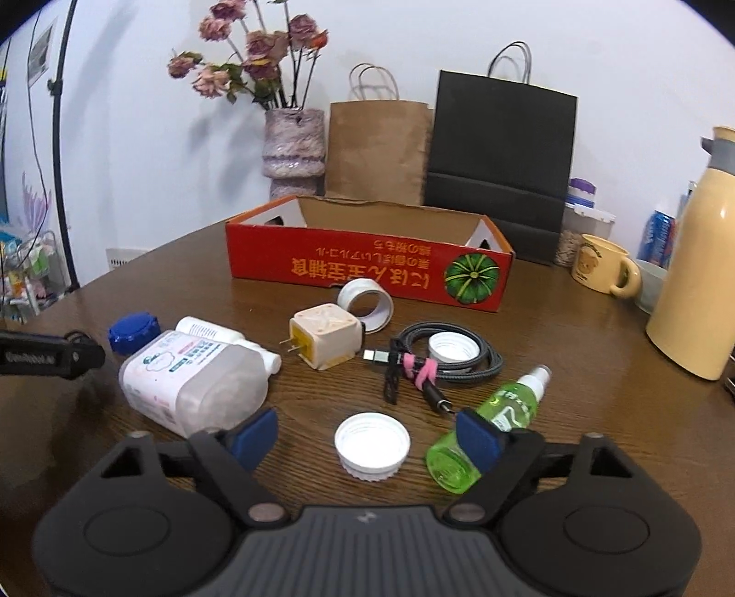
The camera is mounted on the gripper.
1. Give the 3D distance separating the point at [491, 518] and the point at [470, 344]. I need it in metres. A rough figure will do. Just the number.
0.22
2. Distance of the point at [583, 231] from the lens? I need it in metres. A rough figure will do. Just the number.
0.51
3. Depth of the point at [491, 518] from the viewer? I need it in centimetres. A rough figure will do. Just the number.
5
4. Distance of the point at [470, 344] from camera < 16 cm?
no
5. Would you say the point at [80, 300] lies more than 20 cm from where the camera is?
yes
